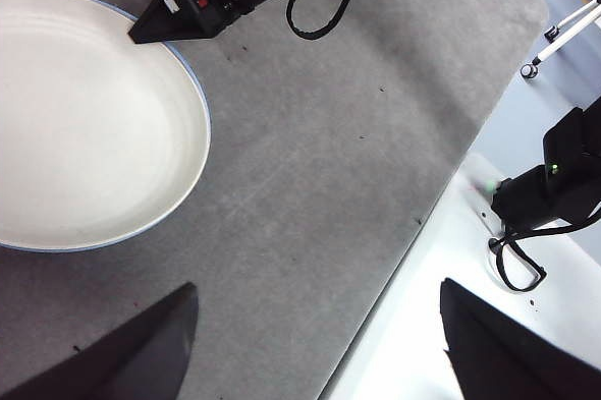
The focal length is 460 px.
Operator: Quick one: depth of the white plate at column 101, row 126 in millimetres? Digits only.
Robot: 329
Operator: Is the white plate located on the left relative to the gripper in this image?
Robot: yes
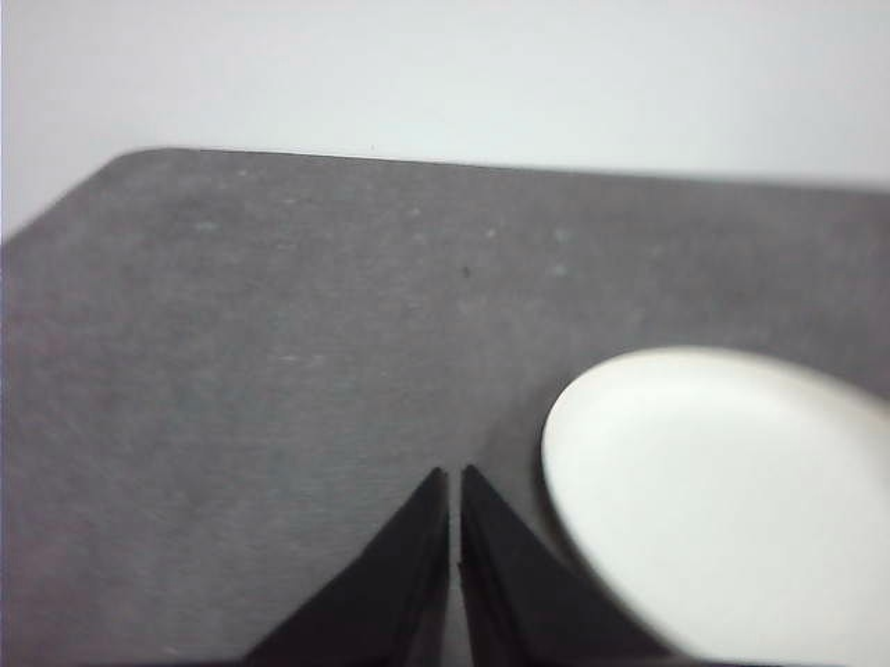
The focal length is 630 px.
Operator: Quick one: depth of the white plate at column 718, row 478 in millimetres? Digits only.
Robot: 307
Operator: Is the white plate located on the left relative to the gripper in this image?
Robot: no
